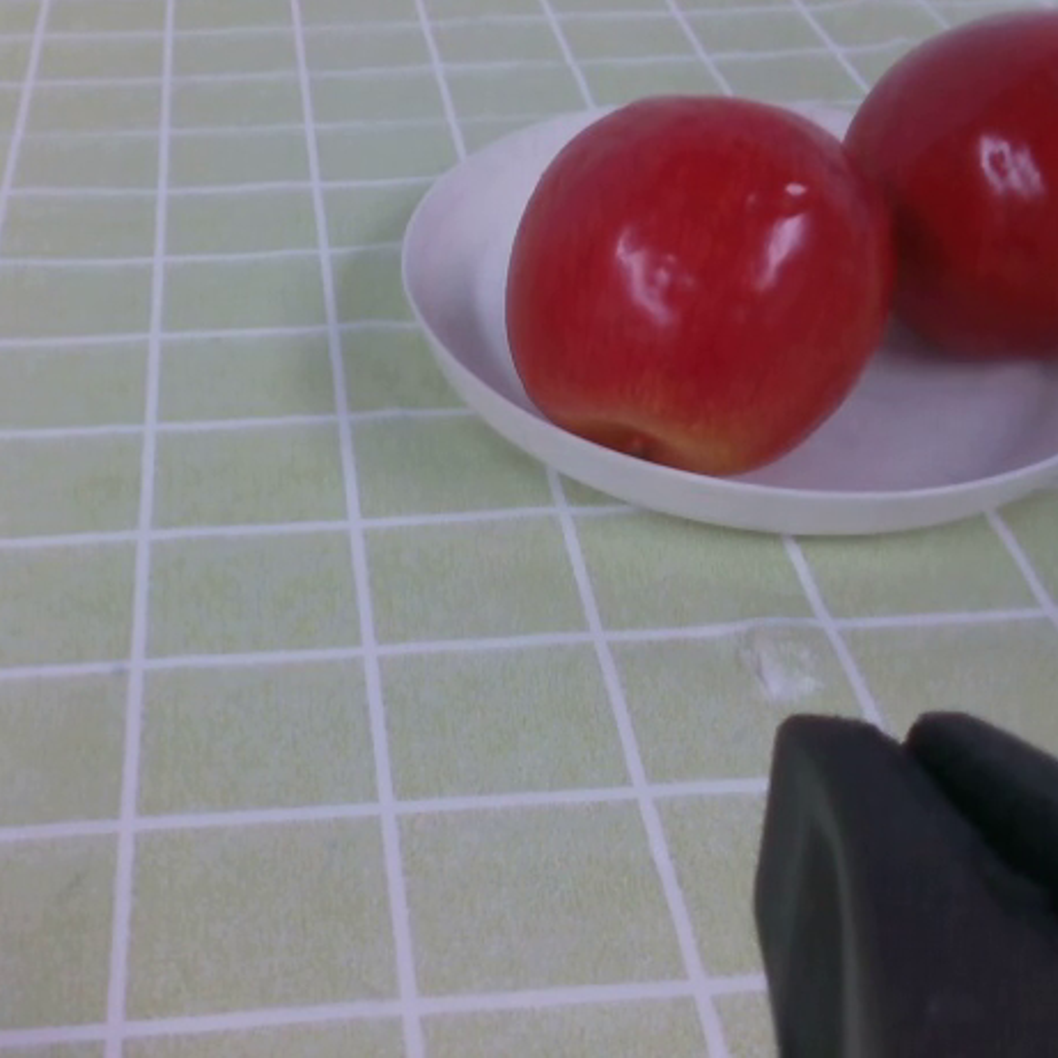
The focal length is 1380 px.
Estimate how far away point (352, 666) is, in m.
0.286
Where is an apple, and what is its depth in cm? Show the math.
Location: (698, 290)
Opposite edges: (515, 234), (884, 327)
Apparent size = sqrt((884 - 515)^2 + (327 - 234)^2) = 381 px
Real size: about 8.0 cm
Depth = focal length * real size / apparent size = 1380 * 8.0 / 381 = 29.0 cm
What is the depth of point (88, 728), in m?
0.275
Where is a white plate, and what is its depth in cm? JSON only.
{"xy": [939, 439], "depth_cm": 33.2}
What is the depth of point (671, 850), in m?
0.251
